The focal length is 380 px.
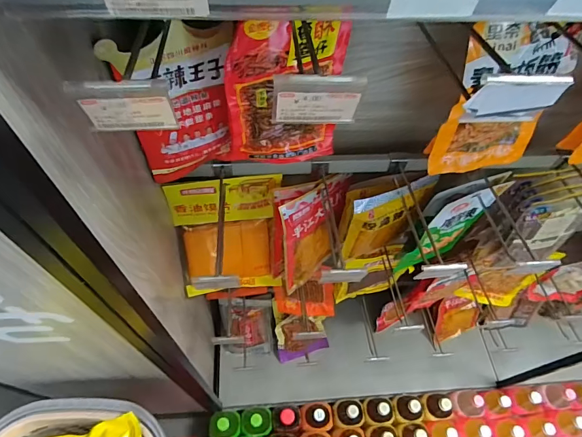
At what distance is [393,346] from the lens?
1.269 m

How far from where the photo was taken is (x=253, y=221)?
754 mm

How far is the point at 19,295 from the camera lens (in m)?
0.355

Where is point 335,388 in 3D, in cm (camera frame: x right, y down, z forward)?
(14.4, 55.4, 123.0)

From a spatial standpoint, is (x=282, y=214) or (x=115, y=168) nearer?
(x=115, y=168)

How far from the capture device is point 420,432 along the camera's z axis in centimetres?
107.9

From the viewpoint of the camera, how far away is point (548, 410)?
1208 millimetres

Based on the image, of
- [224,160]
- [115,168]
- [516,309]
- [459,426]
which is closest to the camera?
[115,168]

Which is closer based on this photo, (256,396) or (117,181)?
(117,181)

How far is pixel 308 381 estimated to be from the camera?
1212 millimetres

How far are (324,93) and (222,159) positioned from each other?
14.70 inches

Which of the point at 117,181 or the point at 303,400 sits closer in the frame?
the point at 117,181

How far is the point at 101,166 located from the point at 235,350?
99.3cm

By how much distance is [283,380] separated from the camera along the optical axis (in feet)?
3.989

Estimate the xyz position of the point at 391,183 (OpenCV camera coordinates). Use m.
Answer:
(0.184, -0.064, 0.690)

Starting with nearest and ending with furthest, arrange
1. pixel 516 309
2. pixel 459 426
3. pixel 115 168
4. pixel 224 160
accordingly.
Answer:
1. pixel 115 168
2. pixel 224 160
3. pixel 459 426
4. pixel 516 309

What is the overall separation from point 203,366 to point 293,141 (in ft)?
2.547

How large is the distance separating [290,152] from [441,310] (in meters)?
0.907

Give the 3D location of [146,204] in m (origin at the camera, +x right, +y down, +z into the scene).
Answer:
(-0.209, -0.020, 0.547)

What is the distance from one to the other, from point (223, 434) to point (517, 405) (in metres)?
0.927

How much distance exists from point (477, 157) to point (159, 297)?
552 millimetres

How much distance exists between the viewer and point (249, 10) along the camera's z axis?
0.223 meters

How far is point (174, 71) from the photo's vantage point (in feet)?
1.489
